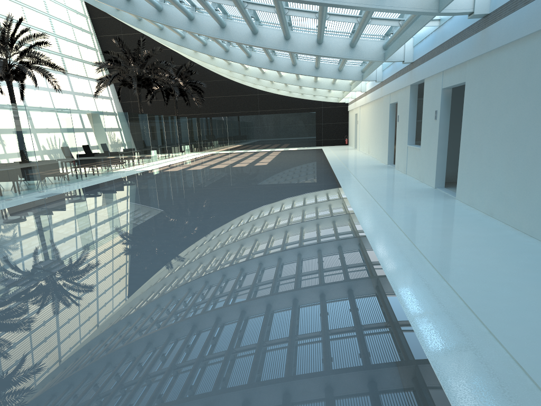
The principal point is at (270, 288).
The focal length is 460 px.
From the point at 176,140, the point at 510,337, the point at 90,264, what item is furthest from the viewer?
the point at 176,140

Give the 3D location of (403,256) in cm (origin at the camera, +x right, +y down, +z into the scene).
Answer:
(168, -40, 581)

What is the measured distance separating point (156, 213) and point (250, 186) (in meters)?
4.54

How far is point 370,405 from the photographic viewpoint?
9.21ft

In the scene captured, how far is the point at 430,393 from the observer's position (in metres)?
2.90

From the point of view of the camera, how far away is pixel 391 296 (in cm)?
455

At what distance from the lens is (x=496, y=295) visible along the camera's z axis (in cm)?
431

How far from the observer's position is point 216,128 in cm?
3700

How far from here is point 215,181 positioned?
621 inches

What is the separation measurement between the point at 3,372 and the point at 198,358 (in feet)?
4.71

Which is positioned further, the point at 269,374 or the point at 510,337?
the point at 510,337

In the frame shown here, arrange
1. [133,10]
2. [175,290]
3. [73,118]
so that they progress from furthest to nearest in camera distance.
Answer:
[73,118] > [133,10] > [175,290]

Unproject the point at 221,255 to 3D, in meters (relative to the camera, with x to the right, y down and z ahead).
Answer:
(-0.68, -0.47, 6.38)

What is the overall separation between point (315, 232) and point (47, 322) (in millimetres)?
4396

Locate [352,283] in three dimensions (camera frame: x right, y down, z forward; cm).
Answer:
(89, -6, 497)

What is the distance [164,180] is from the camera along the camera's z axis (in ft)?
56.3

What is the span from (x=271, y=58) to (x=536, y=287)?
16.9 metres

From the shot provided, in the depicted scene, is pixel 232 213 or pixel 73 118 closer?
pixel 232 213

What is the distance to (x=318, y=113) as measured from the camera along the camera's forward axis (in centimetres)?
3721

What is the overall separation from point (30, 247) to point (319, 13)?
7669mm

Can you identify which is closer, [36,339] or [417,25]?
[36,339]

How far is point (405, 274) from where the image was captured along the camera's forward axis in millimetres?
5137

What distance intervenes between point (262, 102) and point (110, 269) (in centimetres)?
3472
